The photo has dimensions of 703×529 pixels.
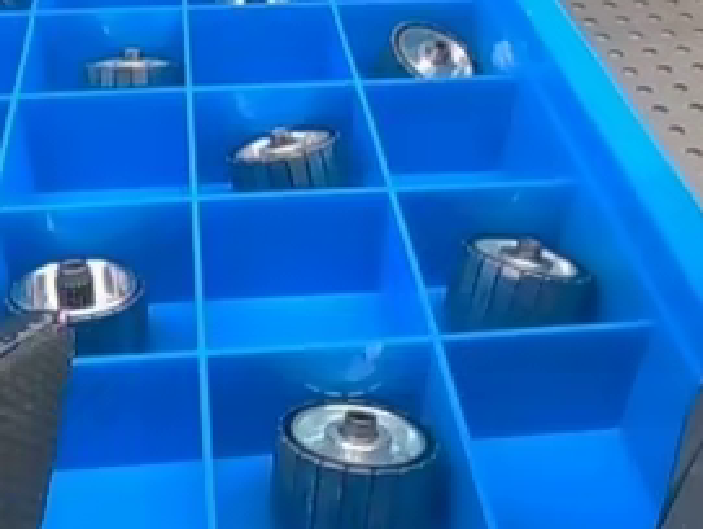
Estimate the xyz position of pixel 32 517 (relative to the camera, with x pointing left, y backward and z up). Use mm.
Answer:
(28, -90, -22)

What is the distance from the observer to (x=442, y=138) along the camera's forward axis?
1.052 feet

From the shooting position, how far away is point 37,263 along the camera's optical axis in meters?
0.262

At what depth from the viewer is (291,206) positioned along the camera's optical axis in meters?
0.263

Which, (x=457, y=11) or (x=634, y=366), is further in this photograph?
(x=457, y=11)

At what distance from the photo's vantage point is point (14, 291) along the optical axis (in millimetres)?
249

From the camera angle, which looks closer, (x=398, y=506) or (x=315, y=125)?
(x=398, y=506)

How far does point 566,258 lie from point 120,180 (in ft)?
0.440

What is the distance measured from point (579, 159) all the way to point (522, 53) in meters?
0.055

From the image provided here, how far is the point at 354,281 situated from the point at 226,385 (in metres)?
0.064

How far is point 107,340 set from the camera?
24.1cm

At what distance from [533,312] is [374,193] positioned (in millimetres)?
50

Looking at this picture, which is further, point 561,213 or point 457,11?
point 457,11

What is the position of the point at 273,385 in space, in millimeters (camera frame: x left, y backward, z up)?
(17, -229, -27)

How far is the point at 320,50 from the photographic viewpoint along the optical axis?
1.146 ft

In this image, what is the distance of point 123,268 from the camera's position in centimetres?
25.6

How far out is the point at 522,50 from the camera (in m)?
0.311

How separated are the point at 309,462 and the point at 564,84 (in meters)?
0.134

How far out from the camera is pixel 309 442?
21.3 cm

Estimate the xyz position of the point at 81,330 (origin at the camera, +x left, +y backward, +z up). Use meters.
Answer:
(0.063, -0.238, -0.015)

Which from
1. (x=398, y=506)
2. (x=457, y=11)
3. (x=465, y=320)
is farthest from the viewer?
(x=457, y=11)

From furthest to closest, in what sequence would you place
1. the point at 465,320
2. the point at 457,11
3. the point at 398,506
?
the point at 457,11 > the point at 465,320 > the point at 398,506

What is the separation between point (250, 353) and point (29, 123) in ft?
0.388
